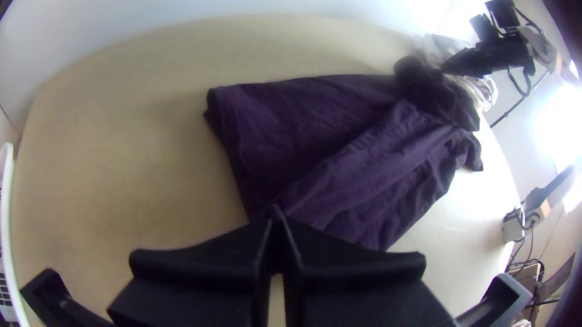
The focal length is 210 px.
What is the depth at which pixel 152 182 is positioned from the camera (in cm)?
18.4

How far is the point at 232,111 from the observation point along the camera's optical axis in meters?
0.220

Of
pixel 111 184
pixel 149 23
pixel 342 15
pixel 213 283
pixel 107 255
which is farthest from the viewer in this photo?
pixel 342 15

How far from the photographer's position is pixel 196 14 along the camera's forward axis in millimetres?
379

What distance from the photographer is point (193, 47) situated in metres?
0.277

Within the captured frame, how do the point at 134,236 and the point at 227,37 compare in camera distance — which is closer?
the point at 134,236

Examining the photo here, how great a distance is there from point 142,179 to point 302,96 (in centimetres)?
21.4

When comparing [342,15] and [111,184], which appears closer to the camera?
[111,184]

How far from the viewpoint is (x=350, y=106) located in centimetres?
26.7

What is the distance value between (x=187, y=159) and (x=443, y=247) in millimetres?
351

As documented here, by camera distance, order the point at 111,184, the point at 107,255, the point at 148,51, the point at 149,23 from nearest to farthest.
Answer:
the point at 107,255, the point at 111,184, the point at 148,51, the point at 149,23

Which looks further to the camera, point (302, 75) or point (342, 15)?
point (342, 15)

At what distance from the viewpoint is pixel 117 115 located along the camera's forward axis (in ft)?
0.675

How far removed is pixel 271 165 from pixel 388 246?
0.524 ft

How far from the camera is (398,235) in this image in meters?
0.204

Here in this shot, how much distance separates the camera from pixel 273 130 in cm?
22.9

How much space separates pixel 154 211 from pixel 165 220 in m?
0.016

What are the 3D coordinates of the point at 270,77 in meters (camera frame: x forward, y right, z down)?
(0.269, -0.009, -0.124)

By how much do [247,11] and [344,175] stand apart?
19.26 inches

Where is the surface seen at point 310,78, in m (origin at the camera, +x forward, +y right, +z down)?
(0.277, 0.049, -0.127)

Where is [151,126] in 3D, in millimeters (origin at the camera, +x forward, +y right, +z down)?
(209, -146, -48)

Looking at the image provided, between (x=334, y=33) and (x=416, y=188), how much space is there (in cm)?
35.3

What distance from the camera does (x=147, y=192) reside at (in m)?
0.179
